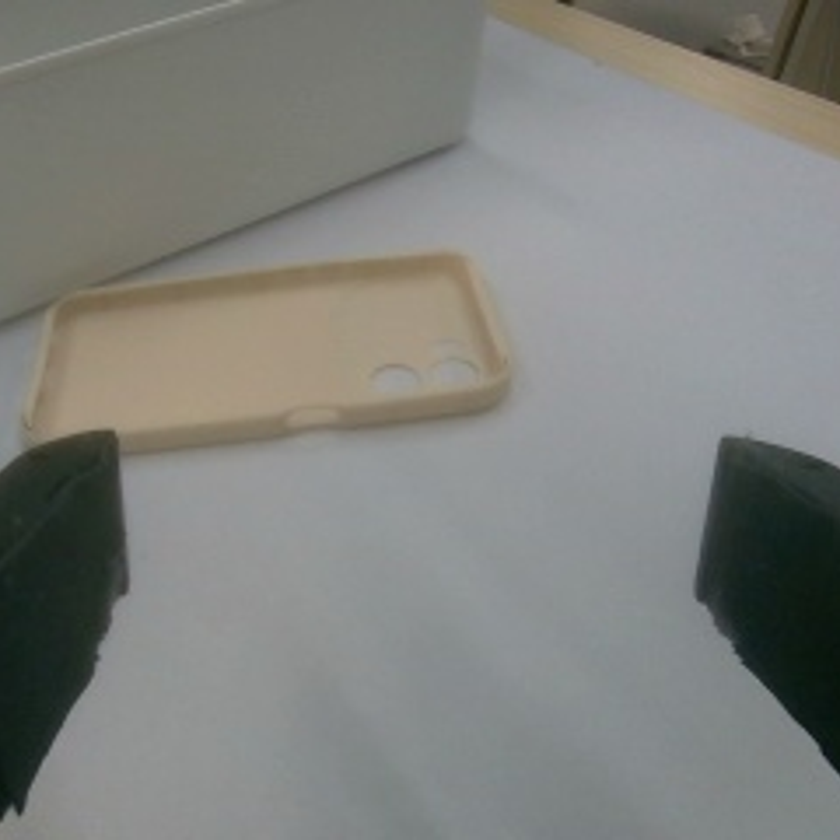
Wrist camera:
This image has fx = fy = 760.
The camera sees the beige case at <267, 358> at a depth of 28.1 centimetres.
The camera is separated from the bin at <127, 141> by 28.0 centimetres.
